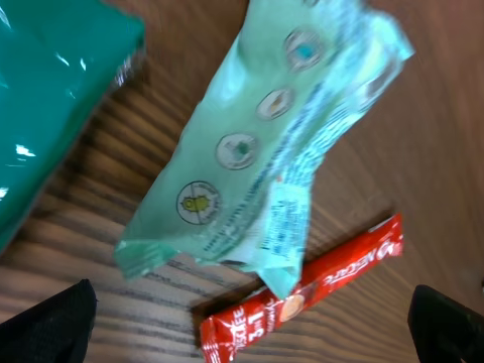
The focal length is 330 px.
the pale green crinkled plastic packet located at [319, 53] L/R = right
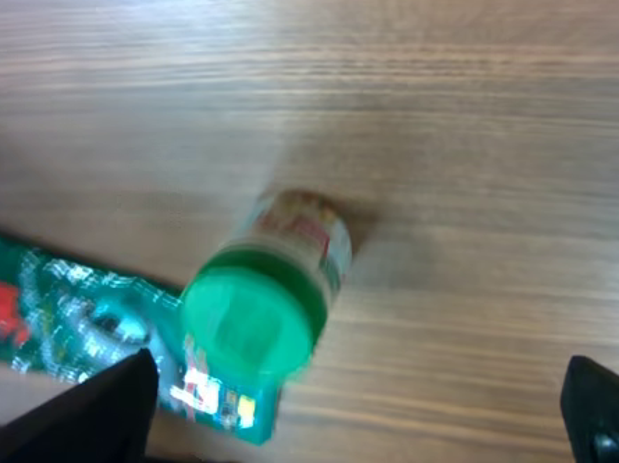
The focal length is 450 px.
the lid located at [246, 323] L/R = left
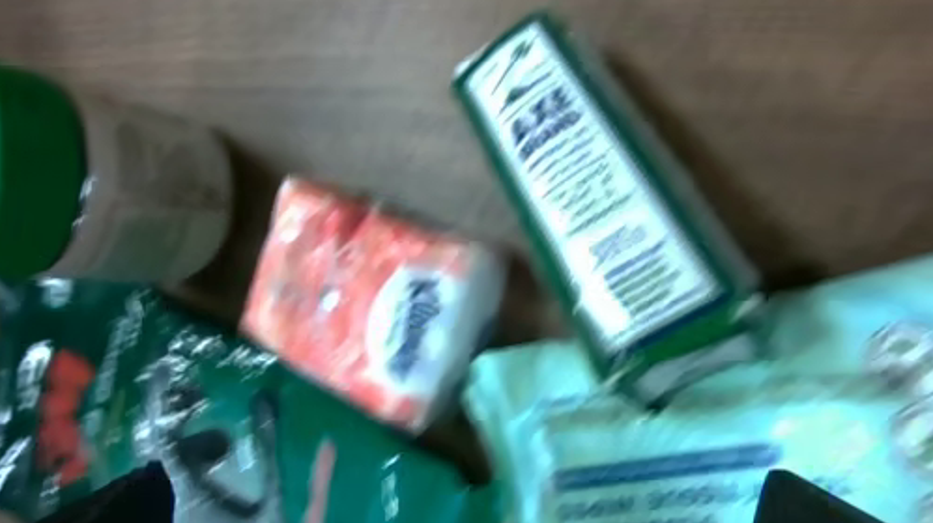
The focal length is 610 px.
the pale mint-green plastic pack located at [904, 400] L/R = right
